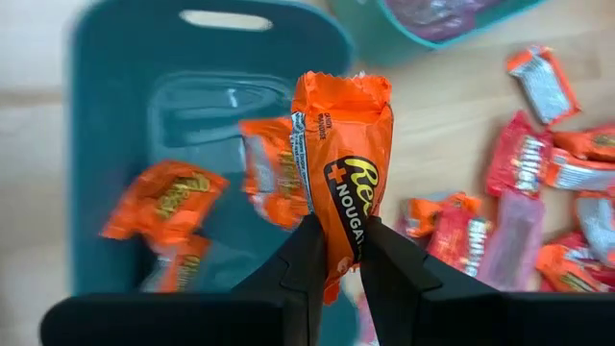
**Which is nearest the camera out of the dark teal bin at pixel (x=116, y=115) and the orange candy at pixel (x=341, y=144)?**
the orange candy

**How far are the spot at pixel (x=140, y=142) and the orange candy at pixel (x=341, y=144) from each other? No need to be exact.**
17 cm

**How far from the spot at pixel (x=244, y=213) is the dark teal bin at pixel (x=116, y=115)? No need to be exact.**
11 cm

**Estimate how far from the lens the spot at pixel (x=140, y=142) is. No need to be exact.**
21 cm

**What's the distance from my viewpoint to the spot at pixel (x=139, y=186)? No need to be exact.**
20 cm

